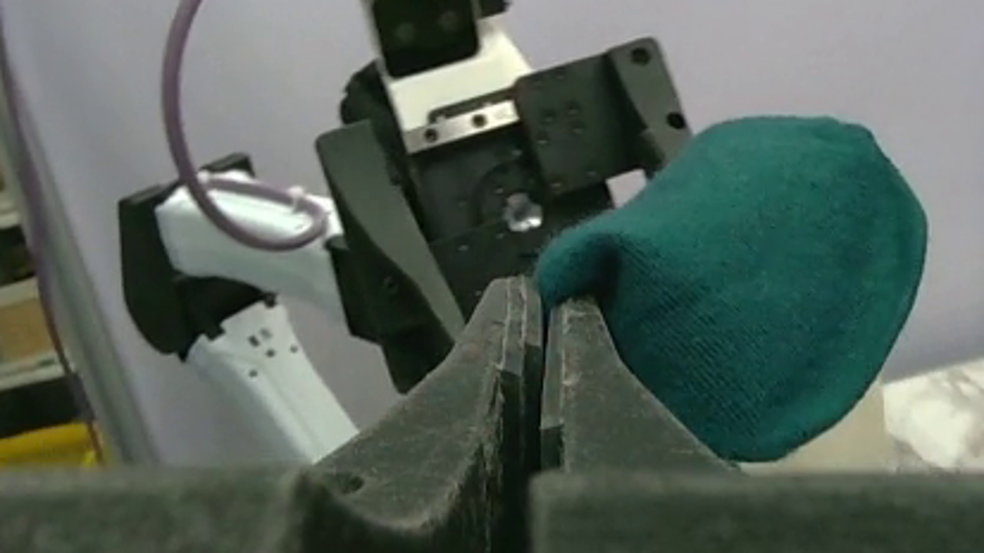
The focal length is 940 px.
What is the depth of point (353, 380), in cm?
92.8
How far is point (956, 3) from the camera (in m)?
0.926
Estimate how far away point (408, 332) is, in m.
0.330
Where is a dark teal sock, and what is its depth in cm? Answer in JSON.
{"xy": [756, 277], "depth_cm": 13.8}
